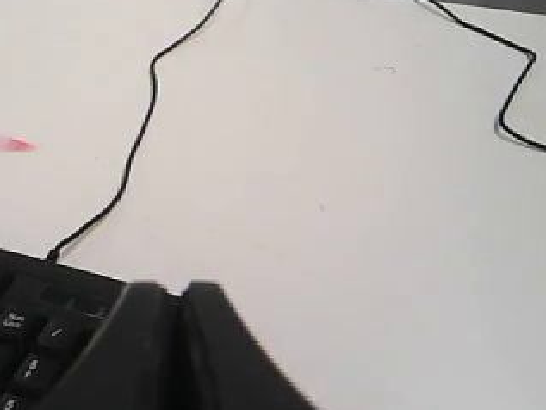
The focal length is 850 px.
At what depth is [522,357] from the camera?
0.382 meters

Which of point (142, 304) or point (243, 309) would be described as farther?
point (243, 309)

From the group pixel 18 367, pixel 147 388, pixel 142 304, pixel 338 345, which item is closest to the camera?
pixel 147 388

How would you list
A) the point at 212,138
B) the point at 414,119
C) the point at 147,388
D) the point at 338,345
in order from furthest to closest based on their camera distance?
the point at 414,119 → the point at 212,138 → the point at 338,345 → the point at 147,388

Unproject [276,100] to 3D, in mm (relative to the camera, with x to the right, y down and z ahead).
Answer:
(2, -66, 535)

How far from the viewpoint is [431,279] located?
1.359 feet

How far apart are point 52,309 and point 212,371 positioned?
9.72 inches

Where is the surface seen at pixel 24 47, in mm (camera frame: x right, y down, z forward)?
(-168, -107, 558)

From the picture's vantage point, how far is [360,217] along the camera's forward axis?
0.447m

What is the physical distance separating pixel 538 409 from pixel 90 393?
307 mm

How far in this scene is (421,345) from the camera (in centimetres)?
37.9

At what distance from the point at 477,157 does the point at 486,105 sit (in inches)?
2.51

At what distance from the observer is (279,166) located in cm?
47.6

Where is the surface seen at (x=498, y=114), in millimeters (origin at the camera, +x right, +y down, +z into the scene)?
(139, -57, 550)

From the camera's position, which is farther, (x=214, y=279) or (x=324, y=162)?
(x=324, y=162)

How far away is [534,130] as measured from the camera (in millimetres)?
538

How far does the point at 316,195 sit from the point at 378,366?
0.118m

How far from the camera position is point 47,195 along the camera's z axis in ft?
1.406

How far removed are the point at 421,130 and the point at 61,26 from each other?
26.1 cm

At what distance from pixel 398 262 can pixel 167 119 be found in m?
0.166

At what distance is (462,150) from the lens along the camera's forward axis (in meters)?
0.510

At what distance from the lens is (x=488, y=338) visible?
1.275 ft

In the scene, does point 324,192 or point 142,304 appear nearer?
point 142,304
